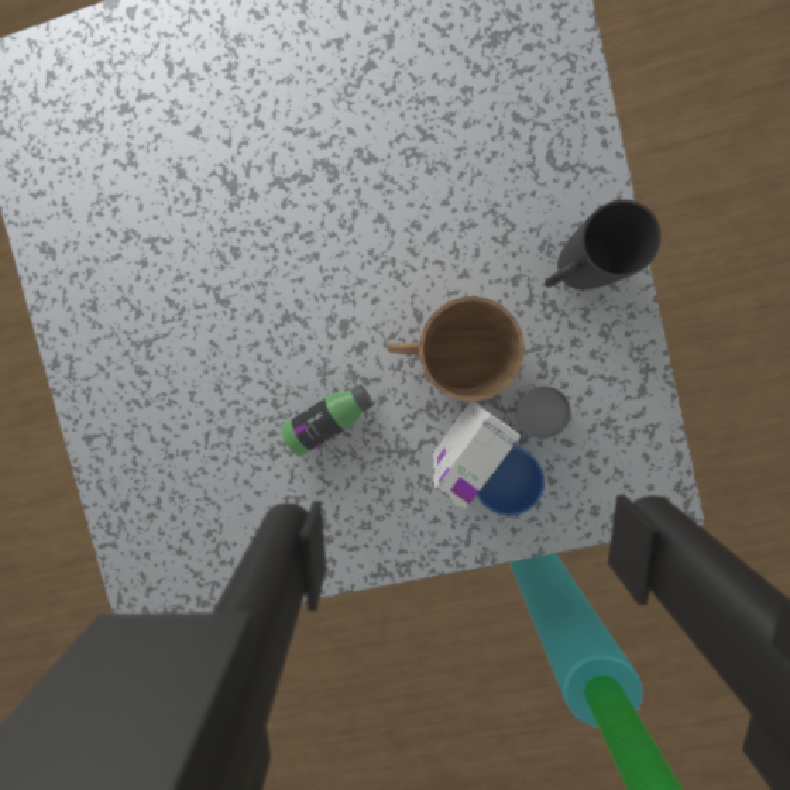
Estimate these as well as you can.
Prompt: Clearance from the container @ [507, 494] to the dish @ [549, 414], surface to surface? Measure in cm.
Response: 1.8

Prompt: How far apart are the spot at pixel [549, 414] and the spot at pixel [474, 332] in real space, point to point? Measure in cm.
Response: 13.0

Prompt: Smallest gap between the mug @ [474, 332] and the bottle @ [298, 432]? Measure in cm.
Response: 5.4

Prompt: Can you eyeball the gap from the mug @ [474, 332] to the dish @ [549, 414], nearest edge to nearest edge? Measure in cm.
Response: 3.7

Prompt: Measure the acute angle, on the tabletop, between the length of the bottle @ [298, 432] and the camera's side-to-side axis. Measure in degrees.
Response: 31

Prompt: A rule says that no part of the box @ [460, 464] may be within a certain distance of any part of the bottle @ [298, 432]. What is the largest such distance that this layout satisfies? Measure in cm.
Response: 9.0

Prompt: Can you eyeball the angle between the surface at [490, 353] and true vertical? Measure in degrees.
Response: 90

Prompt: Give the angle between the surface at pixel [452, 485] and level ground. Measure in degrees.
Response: 0

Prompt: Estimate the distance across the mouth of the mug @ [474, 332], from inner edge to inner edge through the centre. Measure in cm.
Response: 9.1

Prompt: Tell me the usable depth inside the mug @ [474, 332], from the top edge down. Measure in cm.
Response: 9.5

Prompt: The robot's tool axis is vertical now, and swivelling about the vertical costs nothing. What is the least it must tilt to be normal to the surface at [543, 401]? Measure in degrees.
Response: 0

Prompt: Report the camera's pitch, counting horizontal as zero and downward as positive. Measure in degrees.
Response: 84

